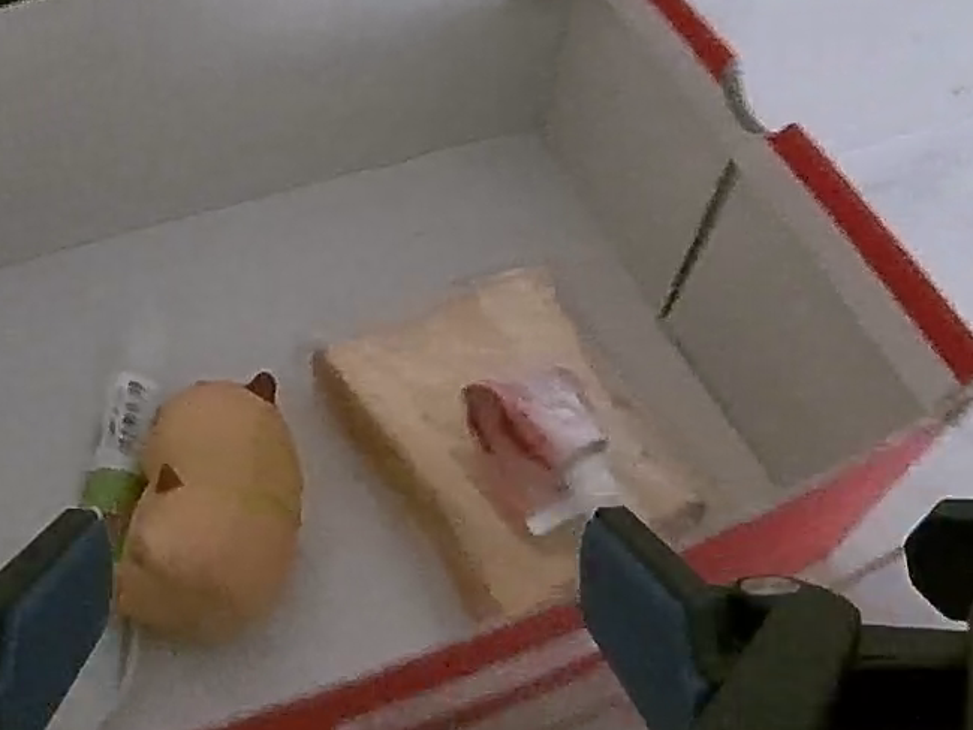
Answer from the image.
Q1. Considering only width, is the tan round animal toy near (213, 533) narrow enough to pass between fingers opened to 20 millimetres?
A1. nope

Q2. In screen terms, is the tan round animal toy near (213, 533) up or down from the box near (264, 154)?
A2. down

